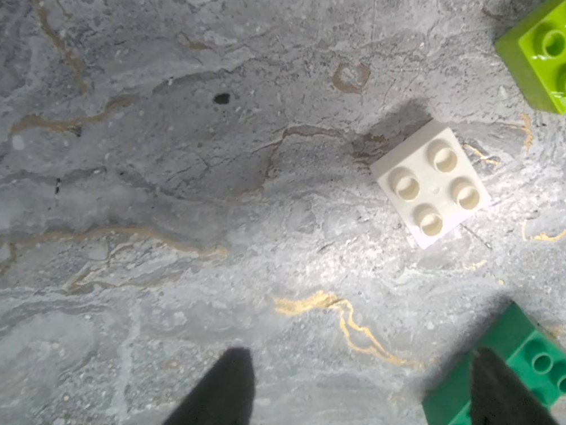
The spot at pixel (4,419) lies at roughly 202 mm from the camera.
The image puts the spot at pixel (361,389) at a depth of 183 mm.
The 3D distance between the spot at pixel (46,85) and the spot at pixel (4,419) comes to 136 mm.
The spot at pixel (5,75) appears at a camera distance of 155 mm.
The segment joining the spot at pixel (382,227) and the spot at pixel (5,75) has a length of 148 mm.
